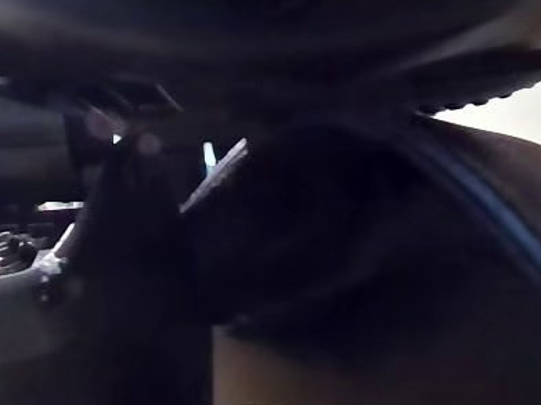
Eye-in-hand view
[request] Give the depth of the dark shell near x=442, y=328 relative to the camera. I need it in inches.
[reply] Maybe 4.0 in.
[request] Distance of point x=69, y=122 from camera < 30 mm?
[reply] No.
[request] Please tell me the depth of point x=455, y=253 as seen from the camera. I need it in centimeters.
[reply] Close to 9.1 cm.
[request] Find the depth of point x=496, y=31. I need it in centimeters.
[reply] The camera is 6.1 cm from point x=496, y=31.
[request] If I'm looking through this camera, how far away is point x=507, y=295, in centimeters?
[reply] About 8.5 cm.
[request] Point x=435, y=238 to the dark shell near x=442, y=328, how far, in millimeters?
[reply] approx 24 mm
